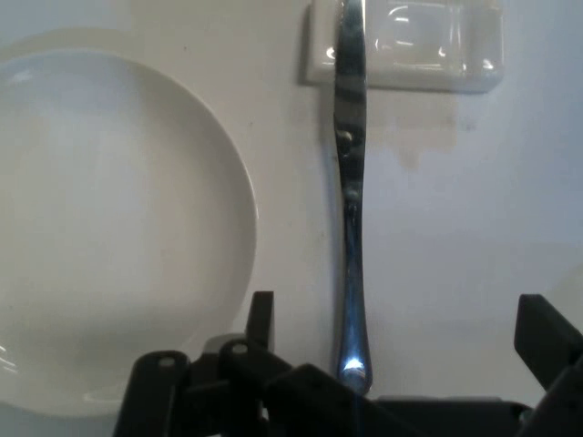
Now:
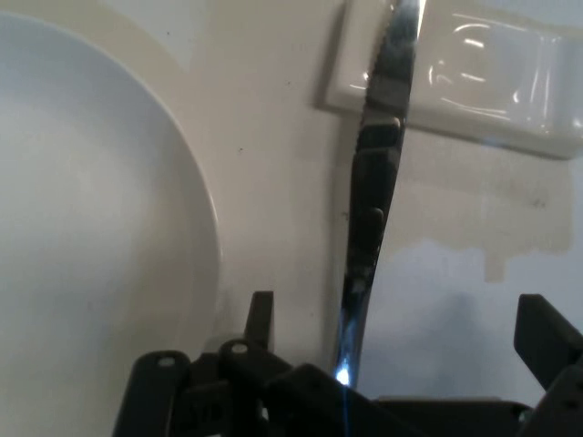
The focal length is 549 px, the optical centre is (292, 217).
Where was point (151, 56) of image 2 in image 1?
[174, 66]
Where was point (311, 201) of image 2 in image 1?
[307, 152]
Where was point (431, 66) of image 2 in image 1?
[376, 40]
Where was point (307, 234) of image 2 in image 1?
[308, 176]
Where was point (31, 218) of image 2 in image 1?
[108, 195]
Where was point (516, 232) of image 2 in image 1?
[457, 151]
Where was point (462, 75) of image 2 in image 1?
[398, 42]
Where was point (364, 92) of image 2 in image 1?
[333, 66]
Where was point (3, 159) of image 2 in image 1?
[80, 156]
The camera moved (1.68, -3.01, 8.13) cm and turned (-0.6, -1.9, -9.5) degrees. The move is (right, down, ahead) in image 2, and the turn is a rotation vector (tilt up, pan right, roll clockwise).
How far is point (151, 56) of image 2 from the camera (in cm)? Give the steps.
Match in image 1: (174, 66)
Lens distortion: small
Corrected for the turn = (174, 66) rotated by (0.6, 1.9, 9.5) degrees = (219, 45)
Shift in x = 219 − 151 = 68 px
Pixels from centre = 219 − 292 = -73 px
Depth = (focal length × move right − pixels from centre × move ahead) / shift = (549 × 1.68 − (-73) × 8.13) / 68 = (922.32 − (-593.49)) / 68 = 1515.81 / 68 = 22.3 cm
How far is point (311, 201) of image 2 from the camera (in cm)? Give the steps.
Match in image 1: (307, 152)
Lens distortion: small
Corrected for the turn = (307, 152) rotated by (0.6, 1.9, 9.5) degrees = (336, 151)
Shift in y = 151 − 201 = -50 px
Pixels from centre = 151 − 217 = -66 px
Depth = (focal length × move down − pixels from centre × move ahead) / shift = (549 × (-3.01) − (-66) × 8.13) / (-50) = (-1652.49 − (-536.58)) / (-50) = -1115.91 / (-50) = 22.3 cm
